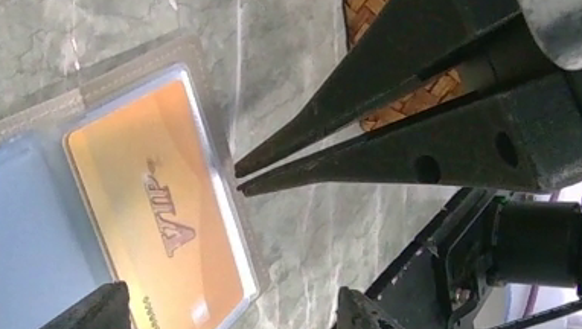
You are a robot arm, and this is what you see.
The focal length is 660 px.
Q: Calculate the distance from point column 291, row 175 to point column 281, row 290. I need it in millimeters. No need to be exact.
A: approx. 97mm
Q: Calculate the distance from point column 279, row 270 to point column 218, row 188. I need it in millimeters. No need to be exact.
A: approx. 59mm
Q: Calculate the distance from point column 508, row 236 to point column 547, row 145. I need it in millimeters. No need to be exact.
A: approx. 371mm
Q: which of point column 281, row 290 and point column 291, row 175 does the camera see from farther away
A: point column 281, row 290
Q: Which lies at the greater depth: point column 547, row 145 or point column 279, row 270?
A: point column 279, row 270
